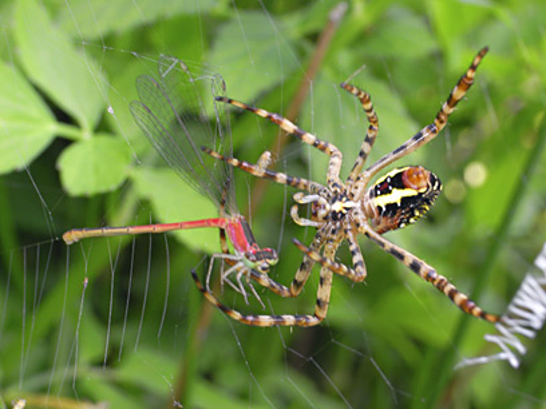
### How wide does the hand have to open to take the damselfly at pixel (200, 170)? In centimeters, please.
3.0 centimeters

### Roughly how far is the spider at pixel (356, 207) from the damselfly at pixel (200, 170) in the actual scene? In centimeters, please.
2.8 centimeters

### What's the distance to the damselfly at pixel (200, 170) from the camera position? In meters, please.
0.112 meters

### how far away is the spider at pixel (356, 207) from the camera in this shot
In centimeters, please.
13.3 centimeters

